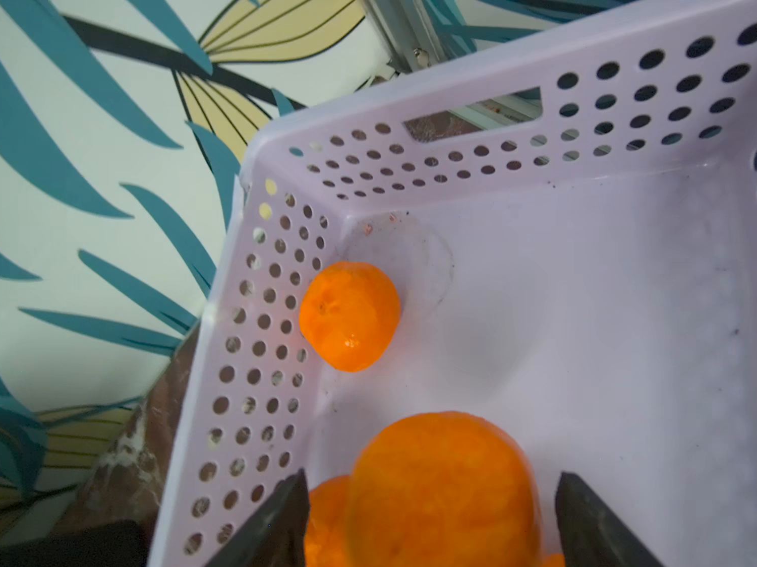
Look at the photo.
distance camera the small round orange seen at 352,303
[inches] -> 7.4 in
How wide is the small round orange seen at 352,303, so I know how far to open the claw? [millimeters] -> 57 mm
